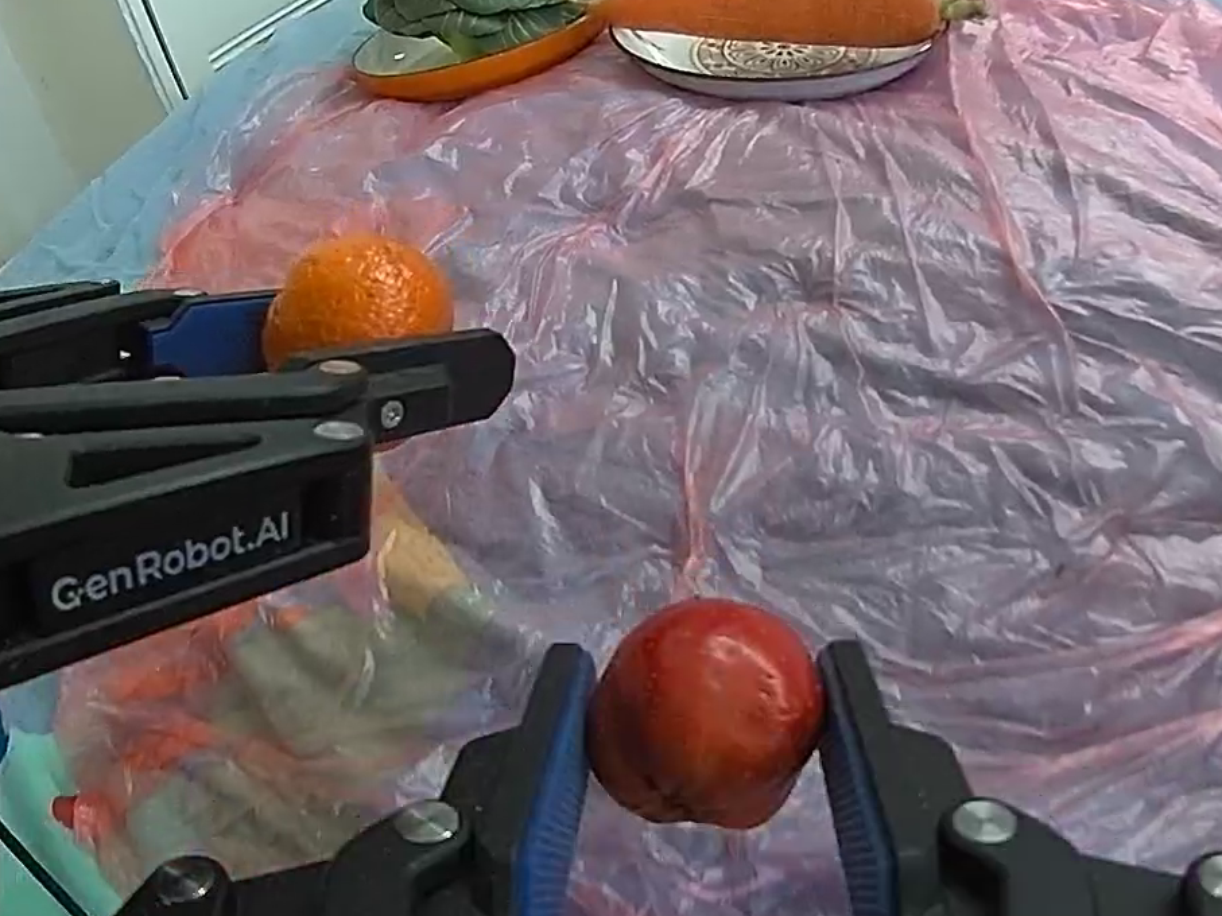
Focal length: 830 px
- If the orange seen at (356, 290) were pushed sideways until it fit snugly against the red fruit seen at (708, 703), which way would it travel in the photo, left or right?
= right
- Moving the orange seen at (356, 290) which way, right or left, would make it more off-centre in the picture?
= left
- Suppose scene points in front of the lens get negative z values. Which object's z is the minimum of the two, the orange seen at (356, 290) or the red fruit seen at (708, 703)?
= the orange
